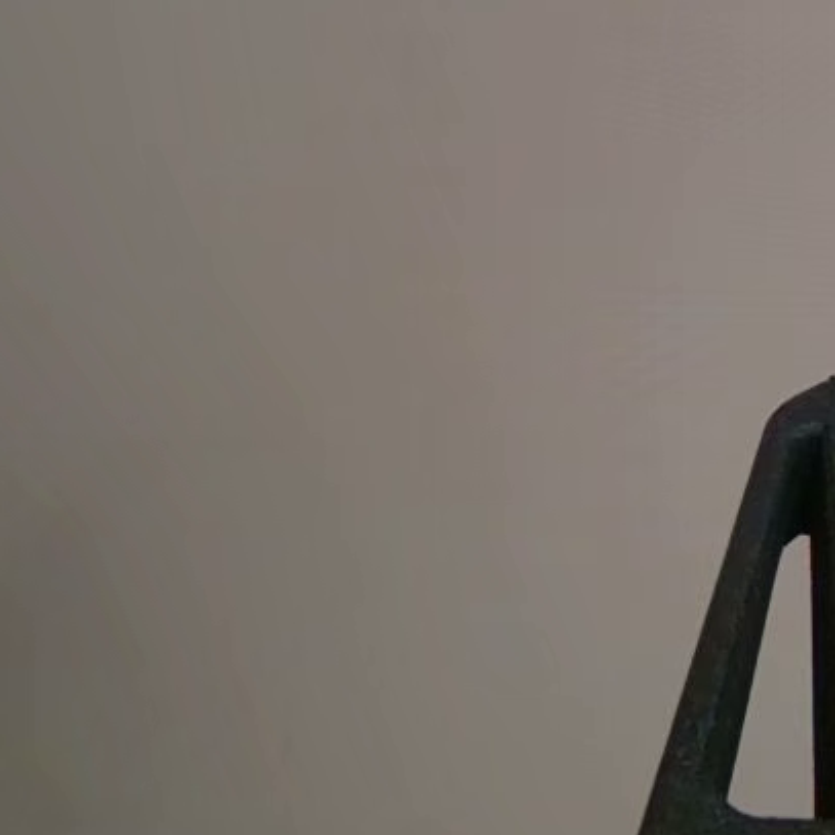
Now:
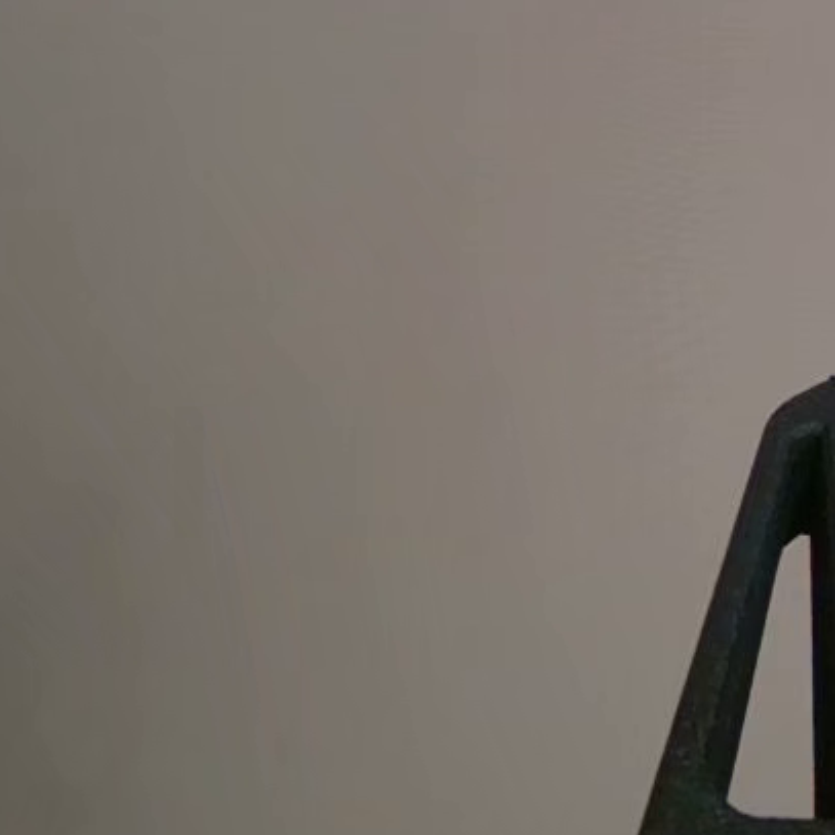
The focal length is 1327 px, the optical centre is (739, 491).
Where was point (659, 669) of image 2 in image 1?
[658, 674]
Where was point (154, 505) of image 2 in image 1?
[155, 511]
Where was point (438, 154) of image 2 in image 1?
[437, 162]
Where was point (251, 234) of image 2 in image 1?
[251, 241]
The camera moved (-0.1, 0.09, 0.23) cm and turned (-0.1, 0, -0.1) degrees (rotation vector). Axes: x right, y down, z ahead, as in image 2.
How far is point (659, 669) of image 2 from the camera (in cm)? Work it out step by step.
In image 1: (658, 674)
Lens distortion: small
Corrected for the turn = (658, 674) rotated by (0.1, 0, 0.1) degrees = (658, 671)
Disparity in y = 671 − 669 = 2 px, too small to triangulate
Estimated depth ≈ 68.9 cm
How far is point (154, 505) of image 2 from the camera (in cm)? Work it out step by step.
In image 1: (155, 511)
Lens distortion: small
Corrected for the turn = (155, 511) rotated by (0.1, 0, 0.1) degrees = (155, 508)
Disparity in y = 508 − 505 = 3 px, too small to triangulate
Estimated depth ≈ 62.1 cm
